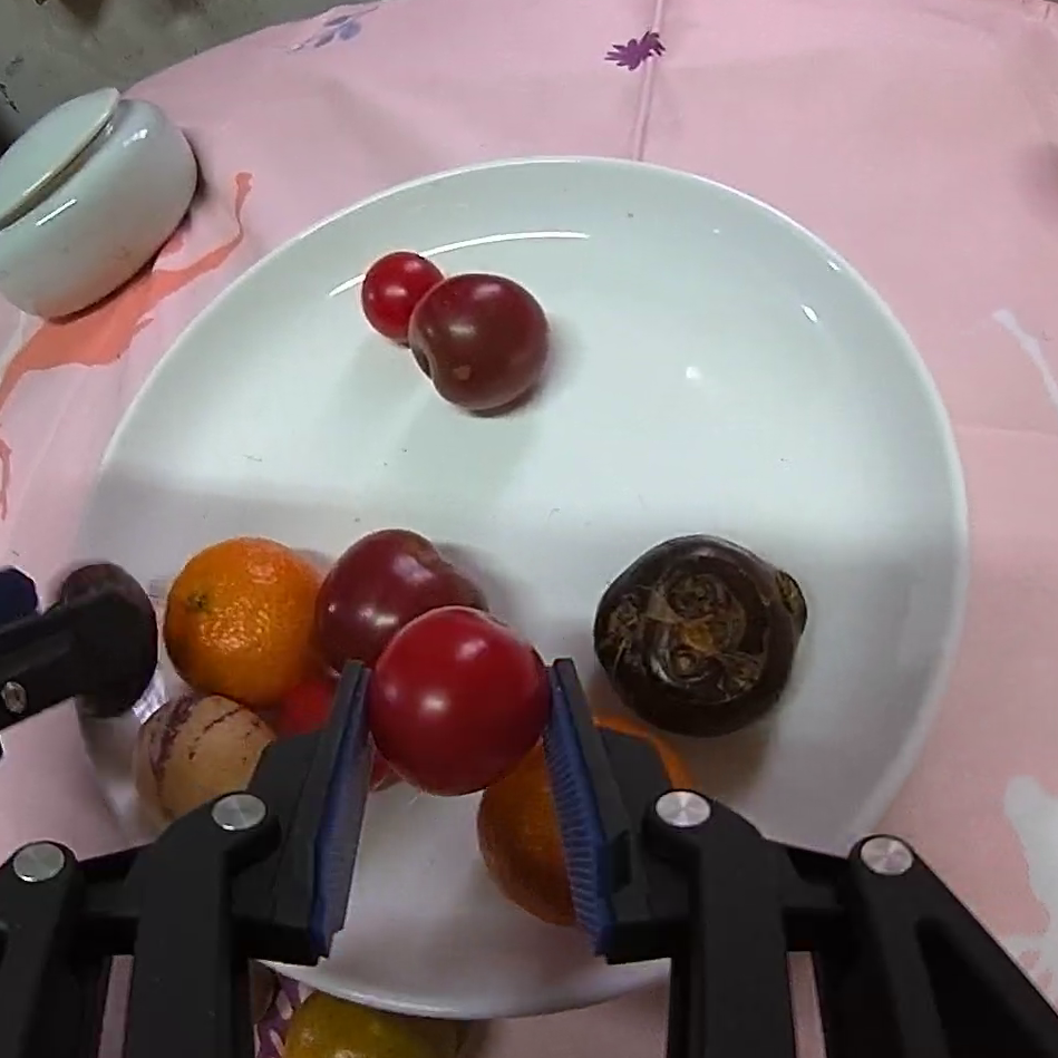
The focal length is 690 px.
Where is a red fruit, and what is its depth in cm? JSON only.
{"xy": [460, 698], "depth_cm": 10.3}
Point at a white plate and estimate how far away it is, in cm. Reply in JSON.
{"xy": [734, 386], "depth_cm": 18.6}
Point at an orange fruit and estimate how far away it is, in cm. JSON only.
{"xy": [238, 623], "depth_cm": 15.9}
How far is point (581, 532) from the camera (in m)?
0.184
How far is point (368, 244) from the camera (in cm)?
23.7
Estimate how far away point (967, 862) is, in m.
0.117
